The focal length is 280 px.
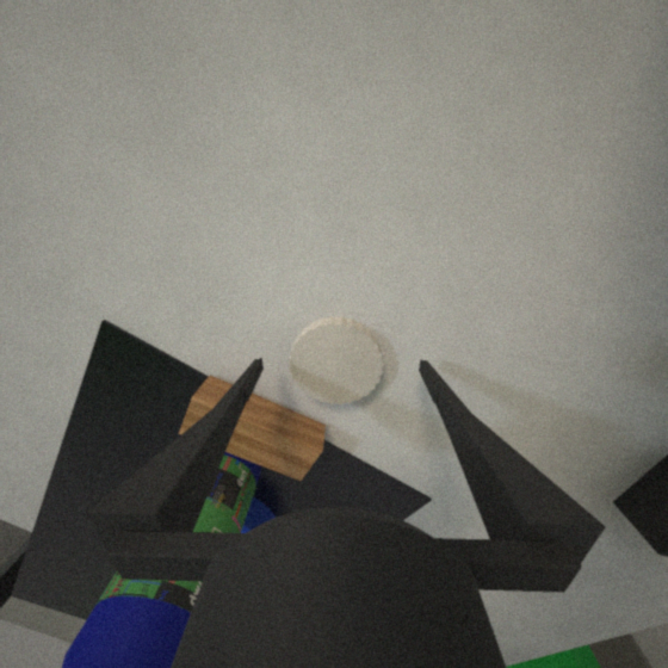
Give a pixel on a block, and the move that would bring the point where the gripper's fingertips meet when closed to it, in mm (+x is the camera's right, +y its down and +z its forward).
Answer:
[264,431], offset (-48, 44, 14)

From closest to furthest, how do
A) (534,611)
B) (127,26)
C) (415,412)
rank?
1. (127,26)
2. (415,412)
3. (534,611)

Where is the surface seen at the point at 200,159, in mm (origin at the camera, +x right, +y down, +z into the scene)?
(-66, -86, 136)

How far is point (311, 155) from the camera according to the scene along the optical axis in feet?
0.436

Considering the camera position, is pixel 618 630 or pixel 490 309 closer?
pixel 490 309

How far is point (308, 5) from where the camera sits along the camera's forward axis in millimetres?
111

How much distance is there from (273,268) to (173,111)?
0.272 feet

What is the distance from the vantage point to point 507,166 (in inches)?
5.14

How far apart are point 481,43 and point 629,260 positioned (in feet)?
0.425

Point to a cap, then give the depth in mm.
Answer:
(335, 360), 169 mm

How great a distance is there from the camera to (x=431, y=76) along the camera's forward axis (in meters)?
0.118

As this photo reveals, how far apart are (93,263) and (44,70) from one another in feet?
0.283

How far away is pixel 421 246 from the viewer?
0.148 m

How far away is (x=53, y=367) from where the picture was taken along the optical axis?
197 mm

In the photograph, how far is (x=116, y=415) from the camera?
0.690 ft

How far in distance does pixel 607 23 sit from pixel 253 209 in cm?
16.5

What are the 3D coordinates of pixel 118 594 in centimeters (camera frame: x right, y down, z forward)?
(-10.1, 12.3, 12.9)

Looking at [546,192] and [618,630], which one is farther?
[618,630]

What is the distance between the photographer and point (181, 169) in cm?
13.8

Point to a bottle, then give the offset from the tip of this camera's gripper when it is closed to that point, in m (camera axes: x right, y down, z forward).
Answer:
(155, 607), offset (-0.086, 0.108, -0.035)
